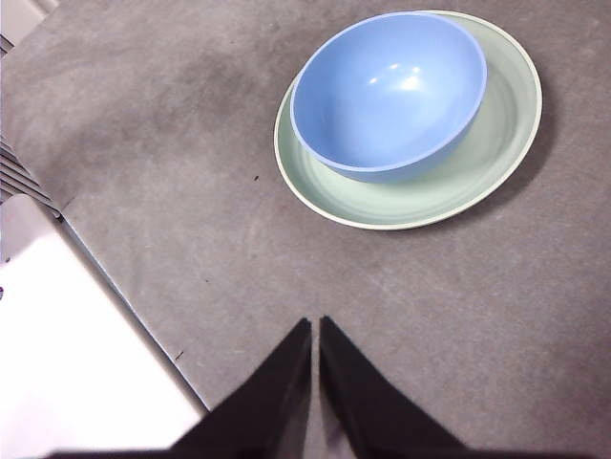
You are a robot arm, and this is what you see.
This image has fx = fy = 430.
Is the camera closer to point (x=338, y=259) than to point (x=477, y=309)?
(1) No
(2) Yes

(1)

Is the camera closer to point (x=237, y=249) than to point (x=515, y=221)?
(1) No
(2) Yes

(1)

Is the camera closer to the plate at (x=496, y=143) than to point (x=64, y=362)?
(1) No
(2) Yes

(2)

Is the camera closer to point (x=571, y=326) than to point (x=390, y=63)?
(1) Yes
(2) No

(1)

